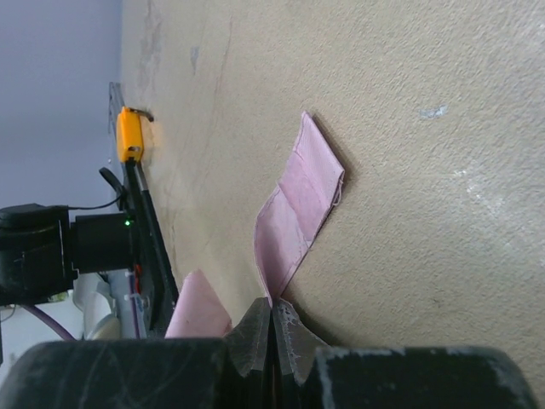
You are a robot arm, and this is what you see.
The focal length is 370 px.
Input: What's the camera depth reading for the spot at x=376, y=290 in metres? Answer in a sentence.
Output: The depth of the spot at x=376, y=290 is 0.104 m.
Input: Kindly provide the distance between the spot at x=62, y=112 and the spot at x=399, y=19. I need it in metres. Answer in a sentence.
Output: The Euclidean distance from the spot at x=62, y=112 to the spot at x=399, y=19 measures 0.619 m.
Input: The spot at x=62, y=112 vs the spot at x=399, y=19: is the first one nearer the camera? Reply YES or NO.
Output: NO
